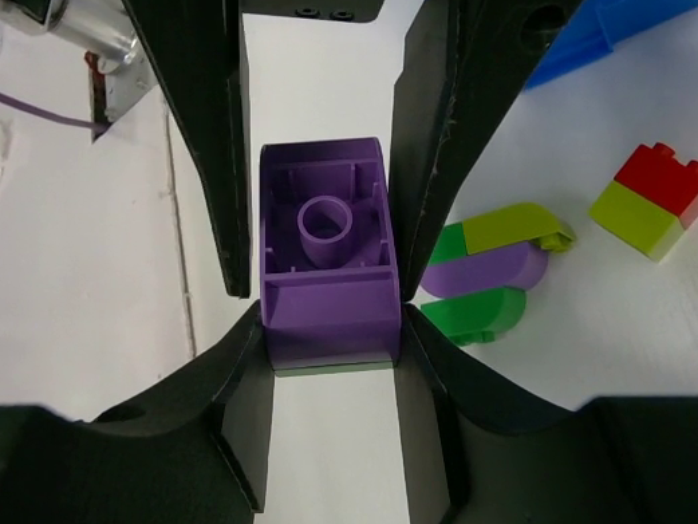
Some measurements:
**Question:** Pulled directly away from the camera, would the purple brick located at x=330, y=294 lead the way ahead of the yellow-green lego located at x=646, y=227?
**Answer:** no

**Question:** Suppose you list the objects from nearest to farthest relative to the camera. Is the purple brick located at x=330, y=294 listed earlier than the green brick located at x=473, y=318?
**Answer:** yes

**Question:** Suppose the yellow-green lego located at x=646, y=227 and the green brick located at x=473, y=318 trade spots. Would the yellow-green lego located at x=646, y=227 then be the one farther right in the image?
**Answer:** no

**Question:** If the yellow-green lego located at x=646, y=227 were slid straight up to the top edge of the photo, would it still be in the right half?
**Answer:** yes

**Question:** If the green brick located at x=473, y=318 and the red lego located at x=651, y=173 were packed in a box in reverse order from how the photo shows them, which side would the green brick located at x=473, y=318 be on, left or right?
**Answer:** right

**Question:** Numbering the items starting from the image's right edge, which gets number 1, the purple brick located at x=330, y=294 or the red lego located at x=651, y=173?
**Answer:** the red lego

